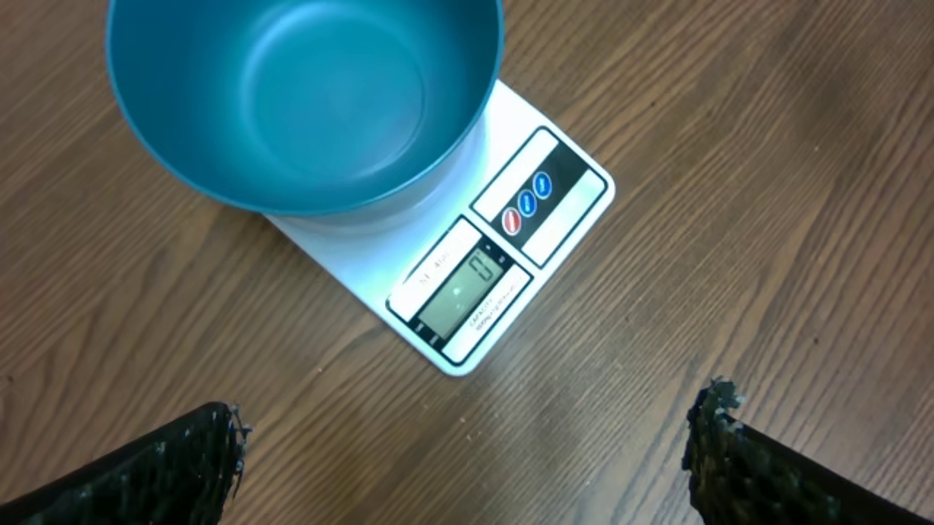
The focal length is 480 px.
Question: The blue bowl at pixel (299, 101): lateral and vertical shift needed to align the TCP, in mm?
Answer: 93 mm left, 38 mm up

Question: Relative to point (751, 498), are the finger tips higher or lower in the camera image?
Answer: higher

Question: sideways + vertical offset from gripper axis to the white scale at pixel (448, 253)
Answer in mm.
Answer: 11 mm left, 40 mm down

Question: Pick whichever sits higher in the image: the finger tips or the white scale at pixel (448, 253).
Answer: the white scale at pixel (448, 253)

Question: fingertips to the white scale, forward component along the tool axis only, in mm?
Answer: 172 mm

